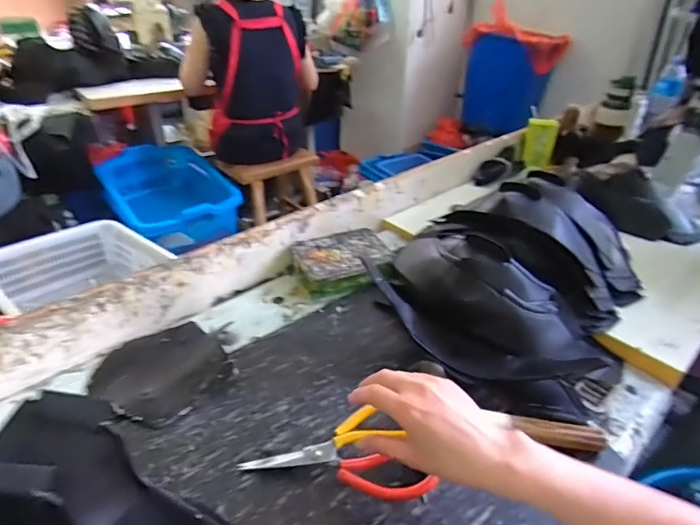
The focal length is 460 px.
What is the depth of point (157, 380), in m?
0.553
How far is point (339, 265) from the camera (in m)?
0.756
